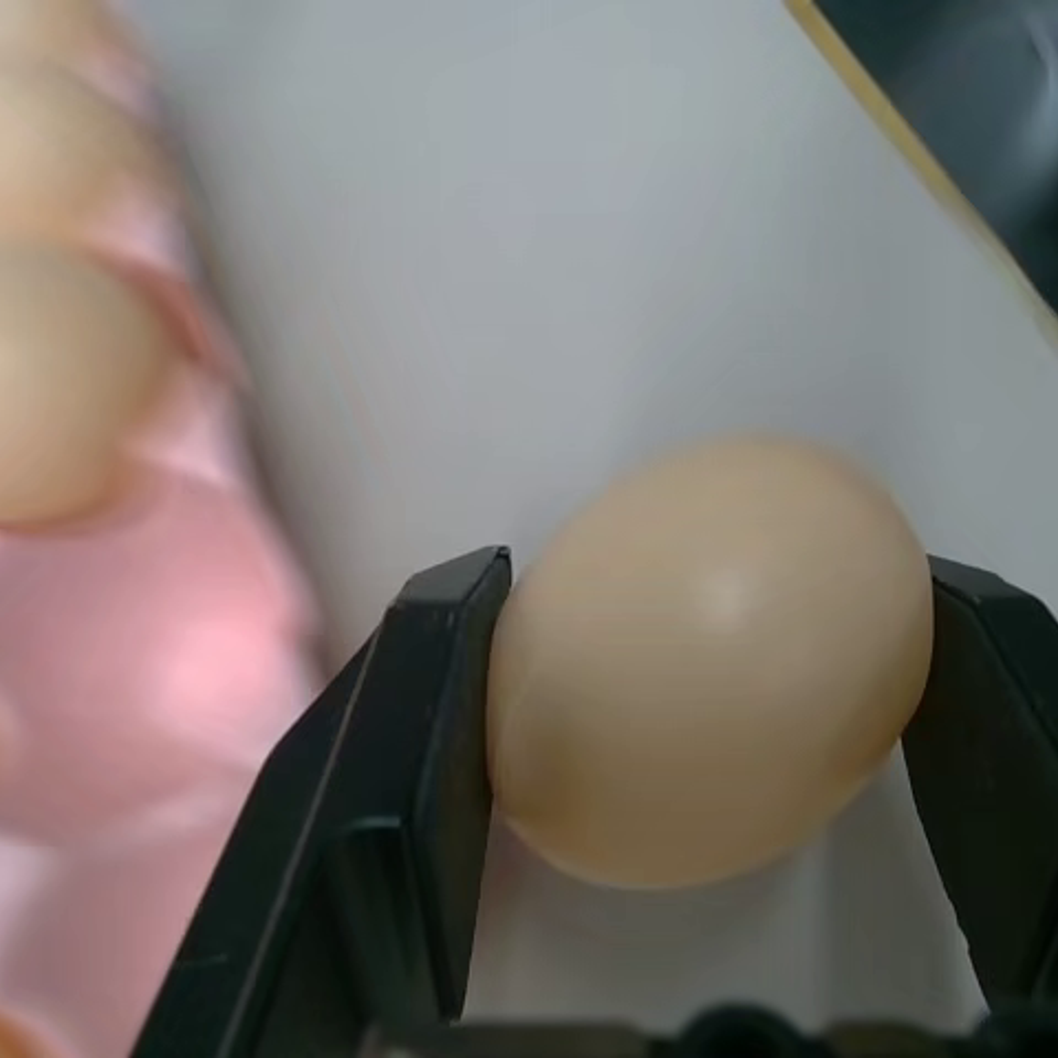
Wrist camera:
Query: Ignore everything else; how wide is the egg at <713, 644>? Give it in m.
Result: 0.049
